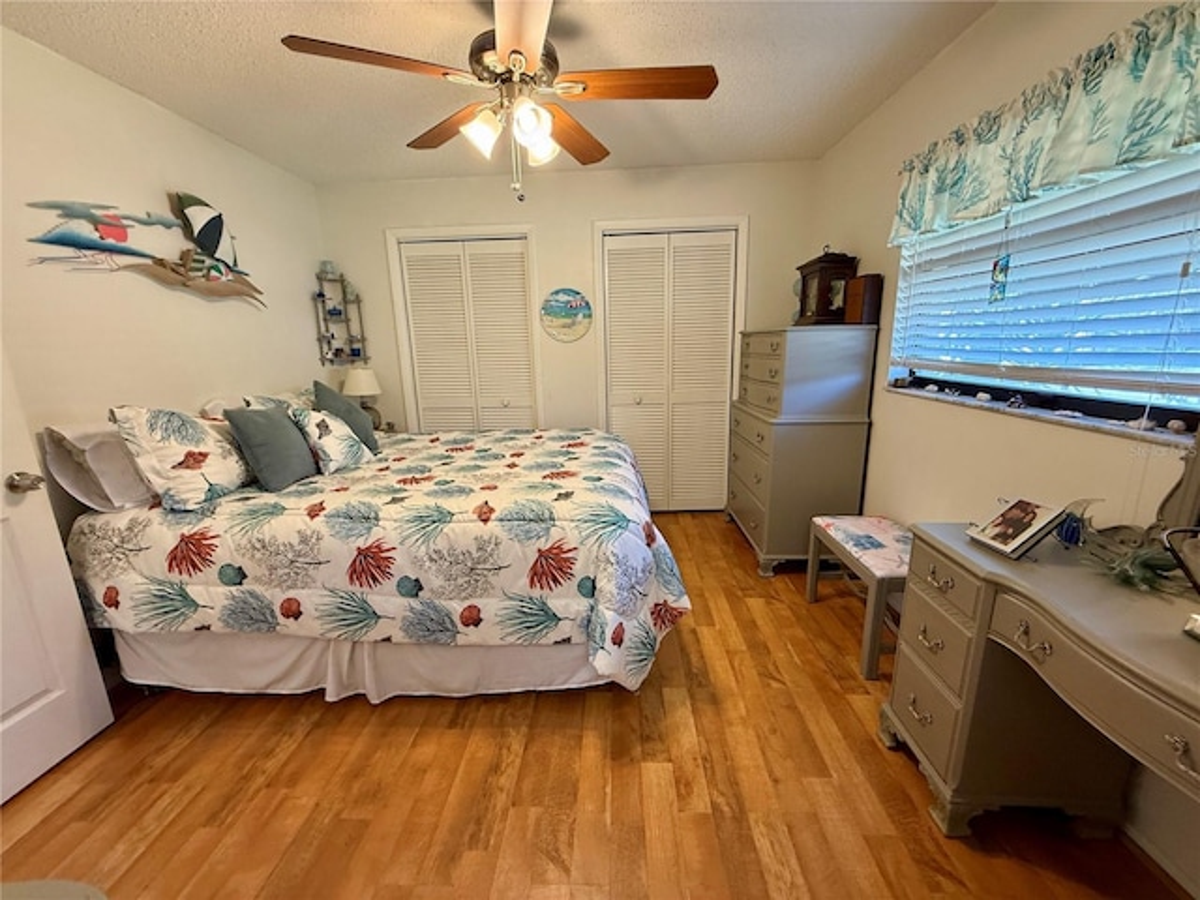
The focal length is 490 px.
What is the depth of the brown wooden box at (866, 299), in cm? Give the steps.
Edges: (864, 274), (863, 324)
Actual size ≈ 25.3 cm
Size in the image = √((864 - 863)² + (324 - 274)²) = 50 px
Distance from the camera = focal length × actual size / size in the image = 490 × 25.3 / 50 = 247.9 cm
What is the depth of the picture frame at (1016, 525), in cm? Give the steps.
Edges: (967, 532), (1066, 511)
Actual size ≈ 25.8 cm
Size in the image = √((1066 - 967)² + (532 - 511)²) = 101 px
Distance from the camera = focal length × actual size / size in the image = 490 × 25.8 / 101 = 125.2 cm
